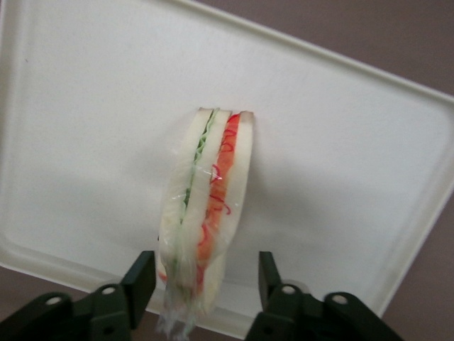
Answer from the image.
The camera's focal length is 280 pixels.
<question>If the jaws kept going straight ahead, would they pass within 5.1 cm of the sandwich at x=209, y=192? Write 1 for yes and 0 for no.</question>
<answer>1</answer>
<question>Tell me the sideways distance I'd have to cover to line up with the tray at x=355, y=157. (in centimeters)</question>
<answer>About 11.8 cm right, I think.</answer>
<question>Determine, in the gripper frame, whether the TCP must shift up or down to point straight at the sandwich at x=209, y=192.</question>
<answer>It's up in the gripper's frame.</answer>
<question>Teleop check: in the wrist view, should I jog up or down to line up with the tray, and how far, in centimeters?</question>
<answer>Target offset 5.5 cm up.</answer>
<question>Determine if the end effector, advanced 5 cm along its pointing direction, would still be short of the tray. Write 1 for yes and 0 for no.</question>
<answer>1</answer>
